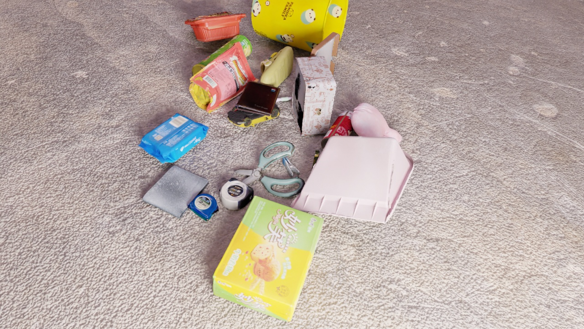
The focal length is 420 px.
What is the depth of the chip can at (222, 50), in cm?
124.8
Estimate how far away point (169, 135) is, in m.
0.99
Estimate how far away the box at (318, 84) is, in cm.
112.9
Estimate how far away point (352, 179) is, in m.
0.88
